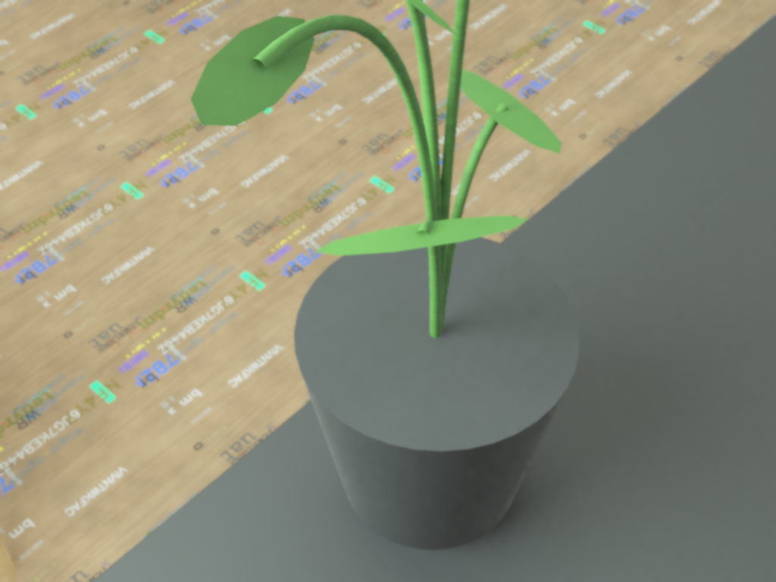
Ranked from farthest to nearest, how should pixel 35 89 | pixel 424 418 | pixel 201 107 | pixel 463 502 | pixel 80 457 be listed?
pixel 35 89, pixel 80 457, pixel 463 502, pixel 424 418, pixel 201 107

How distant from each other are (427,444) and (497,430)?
0.090 feet

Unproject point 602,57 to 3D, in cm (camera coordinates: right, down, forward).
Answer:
(33.7, -36.6, 195.6)

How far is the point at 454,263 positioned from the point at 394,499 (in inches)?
4.03

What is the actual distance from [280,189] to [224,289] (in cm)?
19.9

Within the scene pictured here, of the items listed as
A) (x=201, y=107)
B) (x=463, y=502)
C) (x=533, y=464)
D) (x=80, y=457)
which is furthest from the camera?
(x=80, y=457)

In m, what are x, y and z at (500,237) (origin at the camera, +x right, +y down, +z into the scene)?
(0.154, -0.073, 1.698)

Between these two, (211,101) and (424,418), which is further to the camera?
(424,418)

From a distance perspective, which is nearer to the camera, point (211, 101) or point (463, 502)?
point (211, 101)

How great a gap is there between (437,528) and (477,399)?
80 mm

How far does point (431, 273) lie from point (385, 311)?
1.90 inches

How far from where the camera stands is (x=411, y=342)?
1.640 ft

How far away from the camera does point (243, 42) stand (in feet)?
0.985

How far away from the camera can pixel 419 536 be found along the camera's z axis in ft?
1.776

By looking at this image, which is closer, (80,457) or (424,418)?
(424,418)

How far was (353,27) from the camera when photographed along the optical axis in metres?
0.327

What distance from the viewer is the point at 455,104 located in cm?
40.7

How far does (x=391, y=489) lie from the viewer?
19.87 inches

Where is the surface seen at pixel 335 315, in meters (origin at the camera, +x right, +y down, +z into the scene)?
(-0.022, 0.010, 0.509)

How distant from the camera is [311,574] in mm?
547

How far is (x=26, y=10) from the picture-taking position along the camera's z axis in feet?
6.693

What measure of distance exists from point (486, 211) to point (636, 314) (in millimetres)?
1093

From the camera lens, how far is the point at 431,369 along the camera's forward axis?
491 mm
